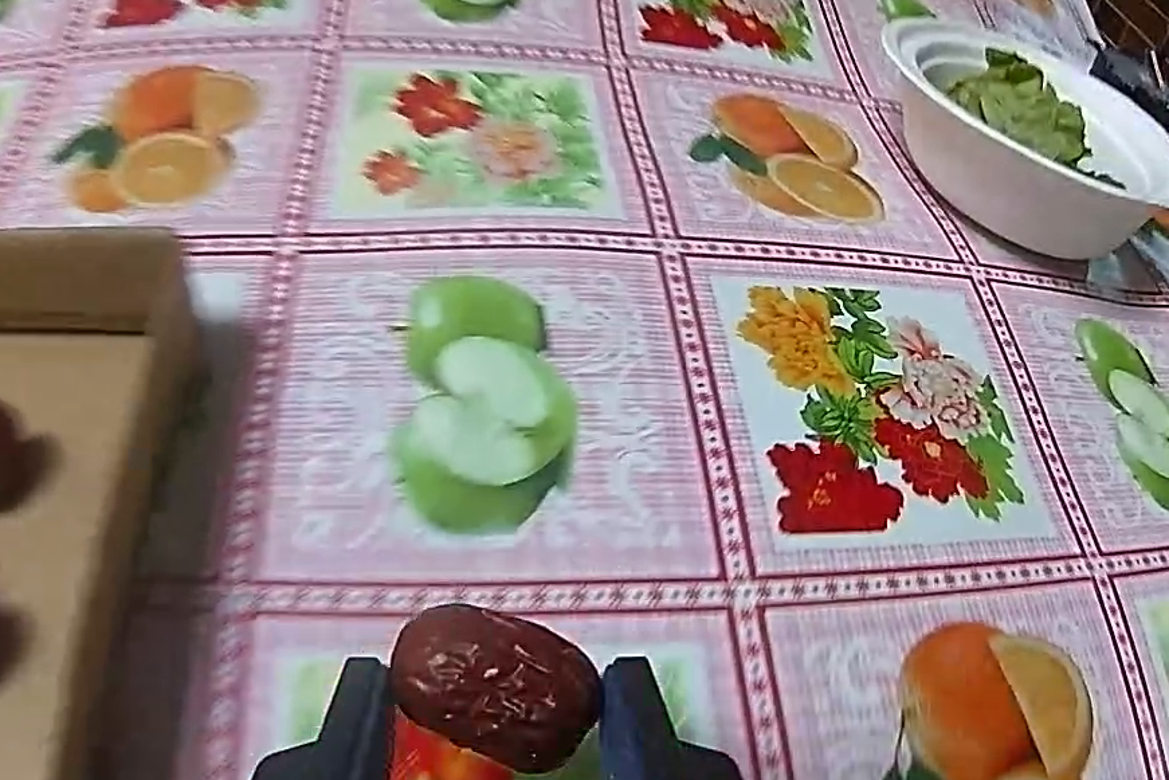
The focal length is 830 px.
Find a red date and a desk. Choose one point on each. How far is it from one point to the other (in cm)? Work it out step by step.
Red date: at (493, 692), depth ~ 11.4 cm
Desk: at (873, 235), depth ~ 27.3 cm
Difference across the image ~ 18.2 cm
Depth difference = 27.3 - 11.4 = 15.9 cm
Straight-line distance = sqrt(difference across the image**2 + depth difference**2) = sqrt(18.2**2 + 15.9**2) = 24.2 cm
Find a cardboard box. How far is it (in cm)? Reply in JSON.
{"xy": [134, 423], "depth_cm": 17.3}
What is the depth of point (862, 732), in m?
0.18
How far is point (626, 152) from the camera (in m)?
0.29
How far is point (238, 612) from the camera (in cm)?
18.6
